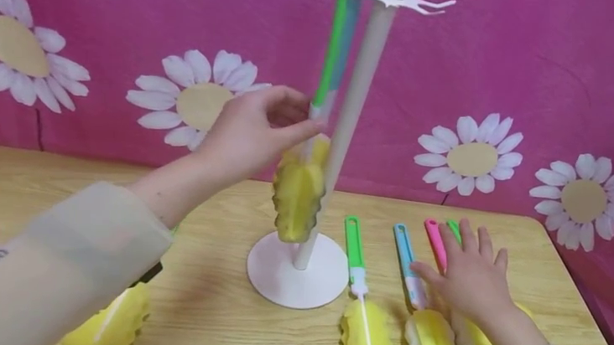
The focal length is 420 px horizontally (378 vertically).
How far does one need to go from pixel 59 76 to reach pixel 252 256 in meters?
0.338

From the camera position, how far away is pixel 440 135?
0.609 m

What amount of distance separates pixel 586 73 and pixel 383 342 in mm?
471

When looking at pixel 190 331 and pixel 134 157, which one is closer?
pixel 190 331

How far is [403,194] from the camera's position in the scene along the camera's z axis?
2.316ft

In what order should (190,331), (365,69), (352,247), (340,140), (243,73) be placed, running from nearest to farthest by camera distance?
(365,69) < (340,140) < (190,331) < (243,73) < (352,247)

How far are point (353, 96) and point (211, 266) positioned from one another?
1.046 ft

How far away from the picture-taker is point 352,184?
0.709 meters

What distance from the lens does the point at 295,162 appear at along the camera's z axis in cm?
40.1

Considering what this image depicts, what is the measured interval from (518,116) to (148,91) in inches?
19.98

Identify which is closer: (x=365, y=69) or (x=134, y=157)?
(x=365, y=69)

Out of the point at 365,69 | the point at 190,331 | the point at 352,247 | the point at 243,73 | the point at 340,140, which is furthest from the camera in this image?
the point at 352,247

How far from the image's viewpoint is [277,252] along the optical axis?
1.898 feet

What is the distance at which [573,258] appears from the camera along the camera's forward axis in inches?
25.17

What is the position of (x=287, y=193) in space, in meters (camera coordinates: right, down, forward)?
(-0.017, 0.022, 0.398)

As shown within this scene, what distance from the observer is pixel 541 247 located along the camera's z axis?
26.73 inches

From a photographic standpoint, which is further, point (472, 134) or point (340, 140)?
point (472, 134)

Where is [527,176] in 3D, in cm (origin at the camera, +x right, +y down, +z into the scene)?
(37.3, 0.7, 67.2)

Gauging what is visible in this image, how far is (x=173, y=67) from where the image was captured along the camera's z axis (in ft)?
1.747

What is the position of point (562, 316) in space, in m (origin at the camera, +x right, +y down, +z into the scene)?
(0.369, 0.232, 0.567)

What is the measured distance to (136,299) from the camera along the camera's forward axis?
1.510ft

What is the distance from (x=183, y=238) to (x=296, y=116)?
29.1cm

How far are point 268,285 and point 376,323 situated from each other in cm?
14.6
